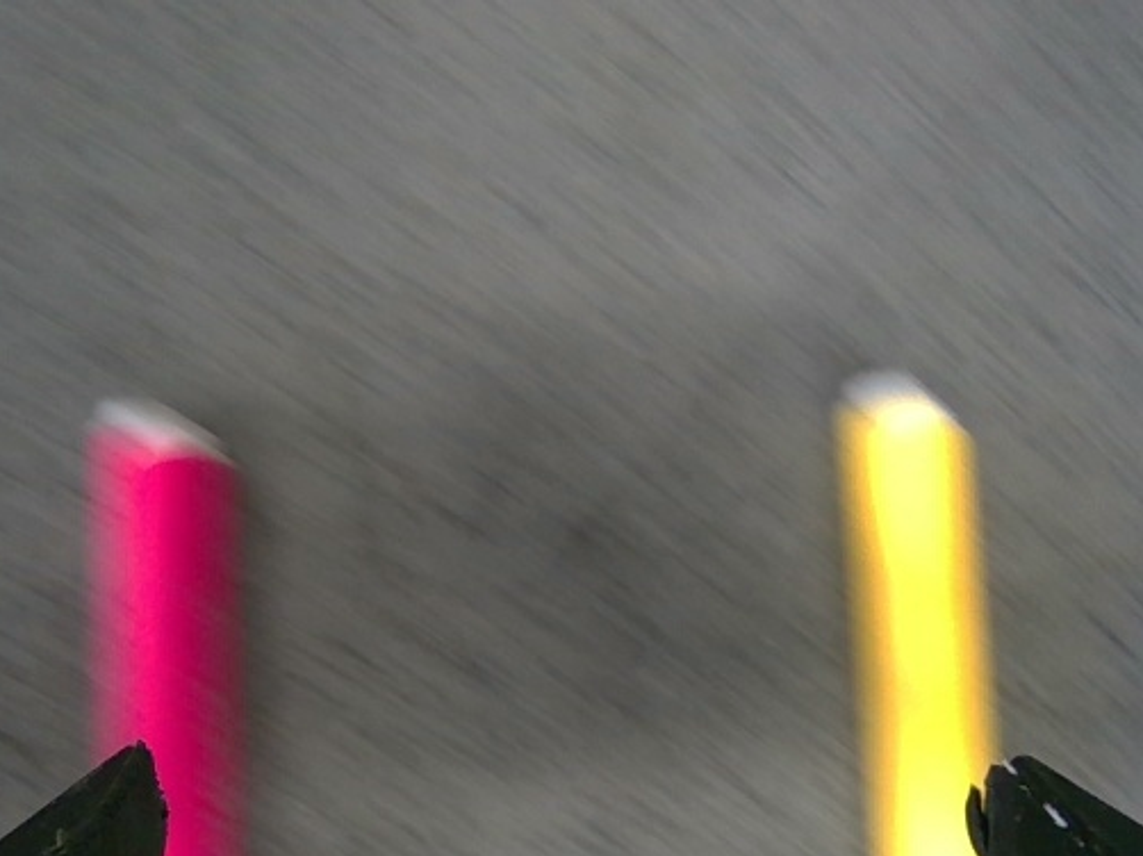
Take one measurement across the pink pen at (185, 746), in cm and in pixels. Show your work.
Physical size ~ 2.3 cm
Opposite edges: (94, 748), (245, 745)
Size in the image = sqrt((245 - 94)**2 + (748 - 745)**2) = 151 px
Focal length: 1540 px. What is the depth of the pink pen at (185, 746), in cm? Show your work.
Depth = focal length * physical size / size in the image = 1540 * 2.3 / 151 = 23.5 cm
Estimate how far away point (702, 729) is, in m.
0.24
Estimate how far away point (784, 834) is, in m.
0.17
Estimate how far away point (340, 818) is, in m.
0.24
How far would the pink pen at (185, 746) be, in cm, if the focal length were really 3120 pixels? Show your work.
Depth = focal length * physical size / size in the image = 3120 * 2.3 / 151 = 47.5 cm
